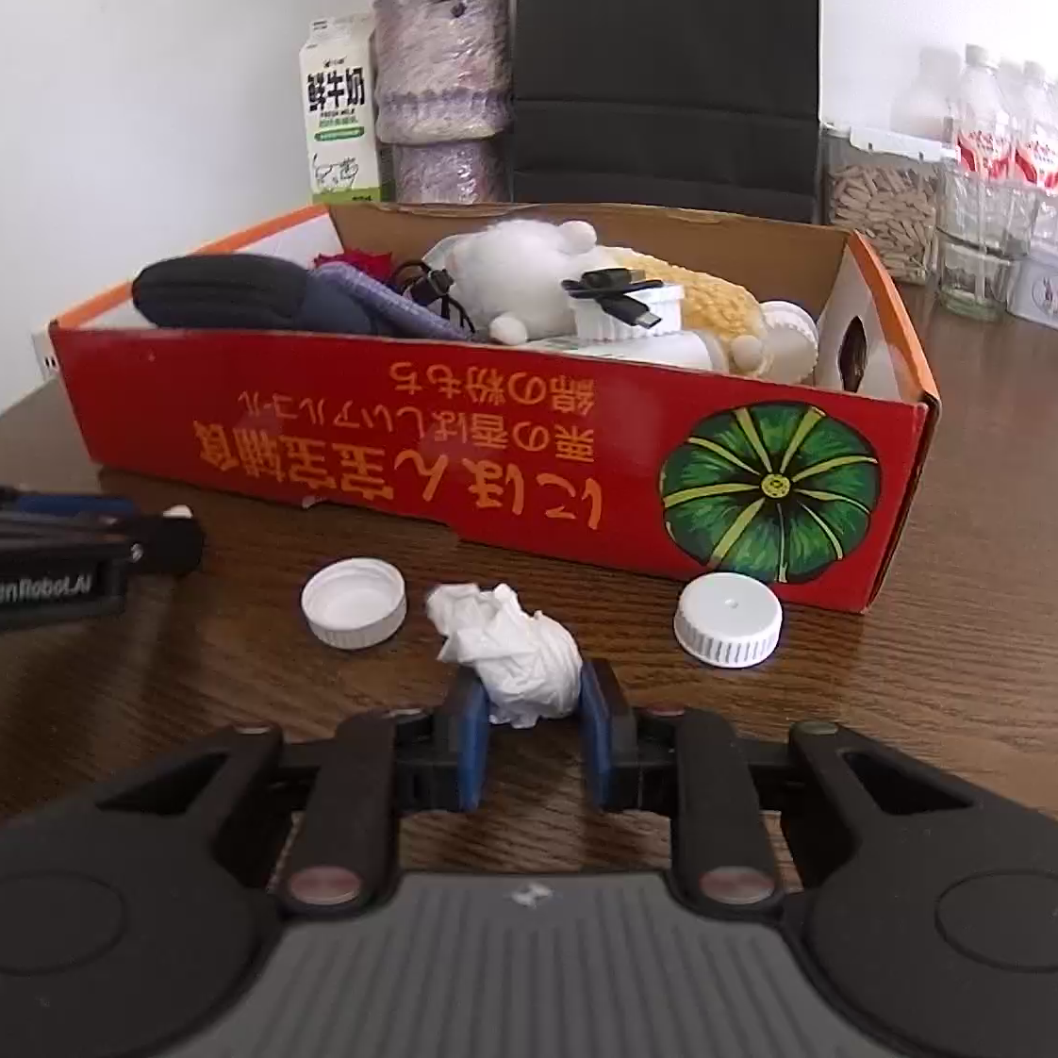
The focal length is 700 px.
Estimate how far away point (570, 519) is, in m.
0.21
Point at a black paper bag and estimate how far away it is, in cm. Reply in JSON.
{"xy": [666, 17], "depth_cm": 44.9}
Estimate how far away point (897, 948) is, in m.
0.04
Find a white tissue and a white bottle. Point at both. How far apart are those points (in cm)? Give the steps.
White tissue: at (524, 659), depth ≈ 13.2 cm
White bottle: at (1043, 149), depth ≈ 43.7 cm
Offset across the image ≈ 57.5 cm
Depth offset = 43.7 - 13.2 = 30.5 cm
Straight-line distance = √(offset across the image² + depth offset²) = √(57.5² + 30.5²) = 65.1 cm
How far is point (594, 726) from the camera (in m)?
0.11
